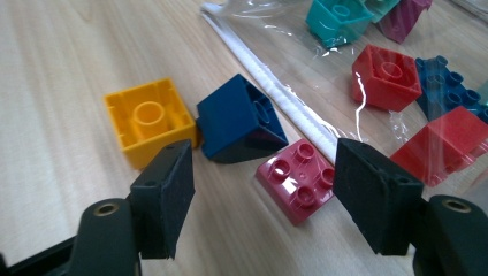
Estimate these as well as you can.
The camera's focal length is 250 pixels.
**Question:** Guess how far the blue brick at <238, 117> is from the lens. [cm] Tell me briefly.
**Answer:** It's roughly 11.3 cm from the lens.

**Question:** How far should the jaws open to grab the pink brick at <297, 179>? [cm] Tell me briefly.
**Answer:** It's about 3.2 cm across.

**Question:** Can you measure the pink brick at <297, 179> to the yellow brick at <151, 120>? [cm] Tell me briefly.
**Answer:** ~7.4 cm

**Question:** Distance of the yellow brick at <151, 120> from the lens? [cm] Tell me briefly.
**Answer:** Estimated at 11.7 cm.

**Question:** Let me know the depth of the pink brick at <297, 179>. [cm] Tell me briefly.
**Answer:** 11.6 cm.

